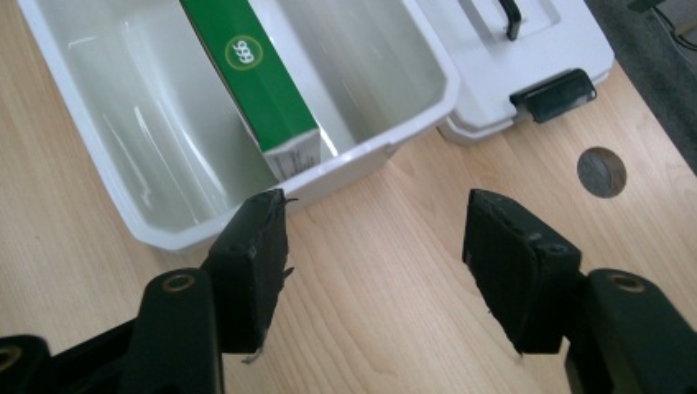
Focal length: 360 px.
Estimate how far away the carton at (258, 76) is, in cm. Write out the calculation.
Real size ~ 2.7 cm
Edge pixels: (229, 93), (284, 63)
Size in the image = sqrt((284 - 229)**2 + (93 - 63)**2) = 63 px
Distance = focal length * real size / size in the image = 360 * 2.7 / 63 = 15.4 cm
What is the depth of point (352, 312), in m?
0.282
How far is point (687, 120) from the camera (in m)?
1.120
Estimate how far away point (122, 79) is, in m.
0.292
